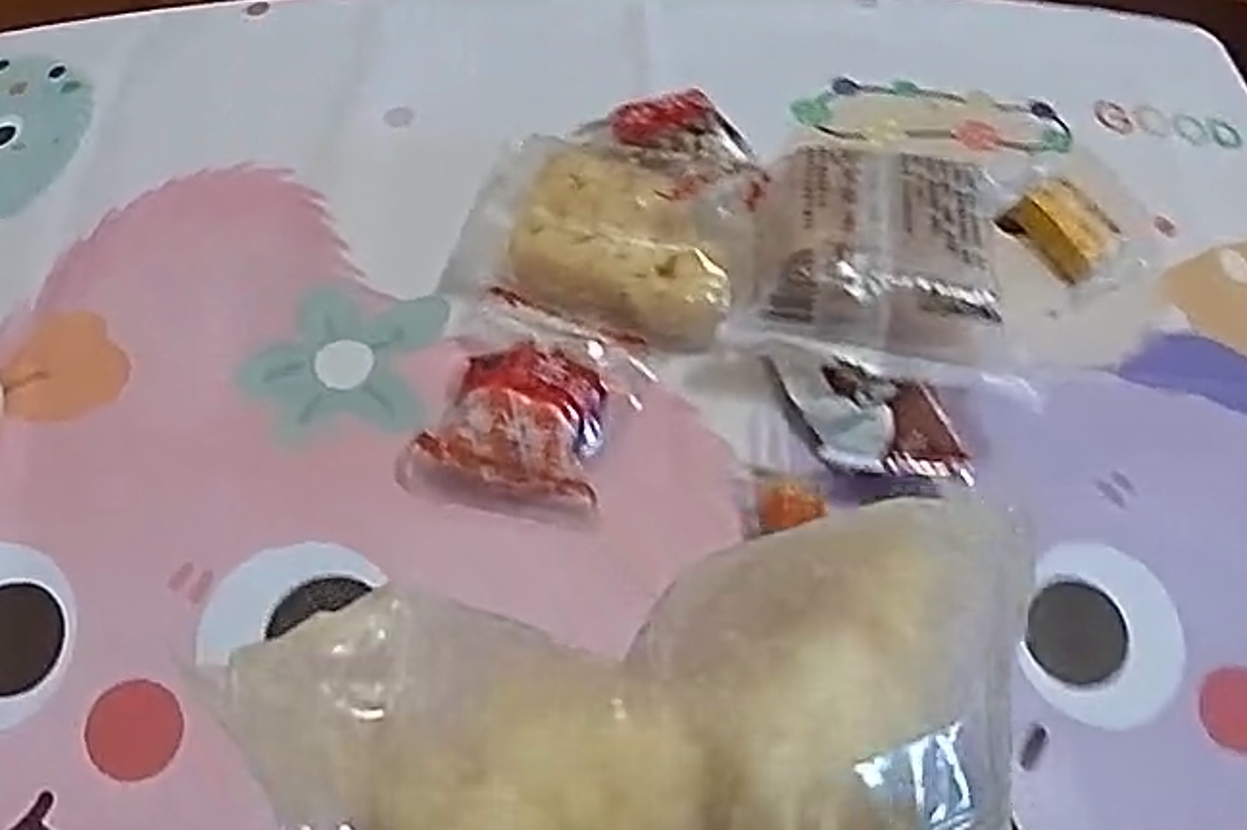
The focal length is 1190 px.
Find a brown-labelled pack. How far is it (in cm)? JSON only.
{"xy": [898, 262], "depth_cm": 38.7}
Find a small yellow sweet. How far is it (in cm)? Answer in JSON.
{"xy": [1065, 231], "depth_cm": 44.9}
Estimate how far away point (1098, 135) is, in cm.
50.6
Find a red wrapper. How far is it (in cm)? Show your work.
Pixel: (513, 429)
Edges: (445, 410), (603, 435)
Size in the image = √((603 − 445)² + (435 − 410)²) = 160 px
Physical size ≈ 5.2 cm
Distance from the camera = focal length × physical size ÷ size in the image = 1190 × 5.2 ÷ 160 = 38.7 cm
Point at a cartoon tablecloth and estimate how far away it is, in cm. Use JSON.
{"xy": [60, 465], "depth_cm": 38.1}
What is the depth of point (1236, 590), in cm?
39.8
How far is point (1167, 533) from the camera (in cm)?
40.7
